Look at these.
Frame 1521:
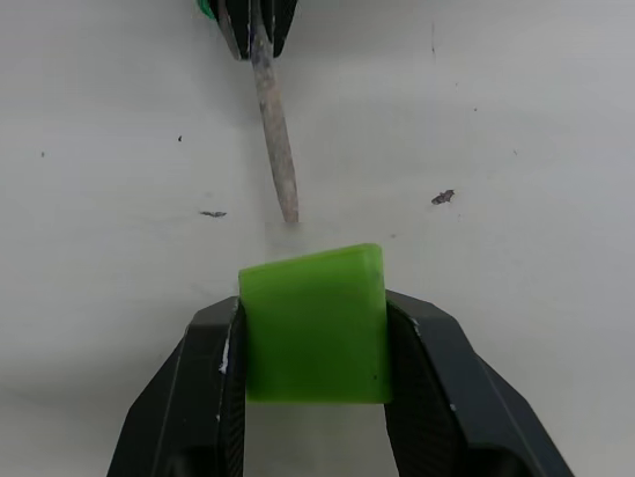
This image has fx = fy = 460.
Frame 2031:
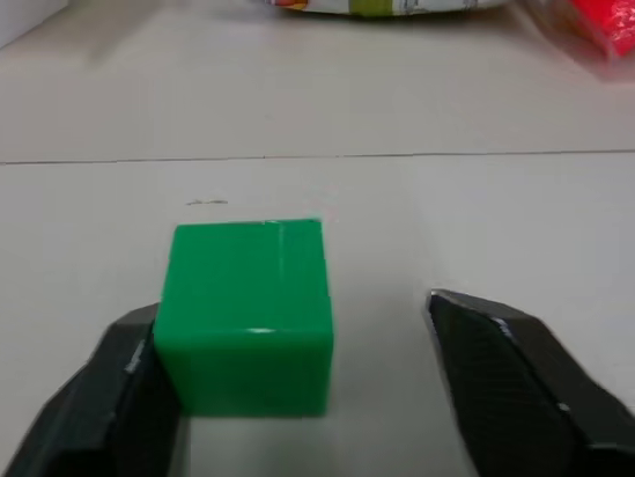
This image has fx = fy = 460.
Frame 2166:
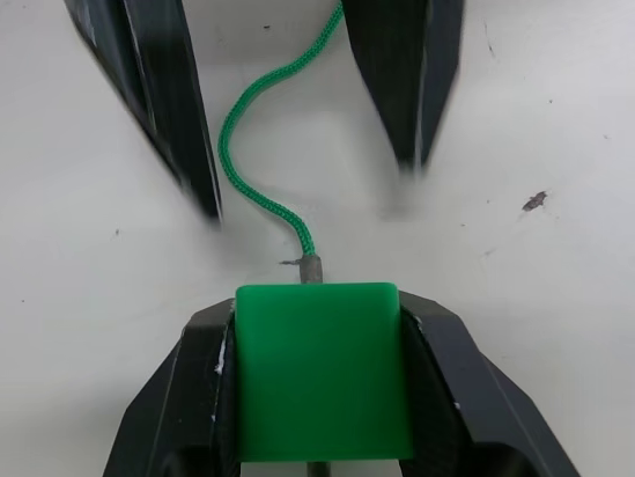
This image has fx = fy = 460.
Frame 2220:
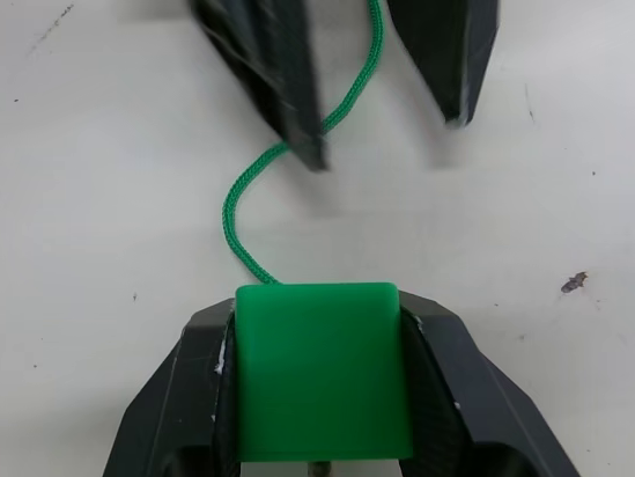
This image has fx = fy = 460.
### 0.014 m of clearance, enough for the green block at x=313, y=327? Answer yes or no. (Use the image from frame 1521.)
No.

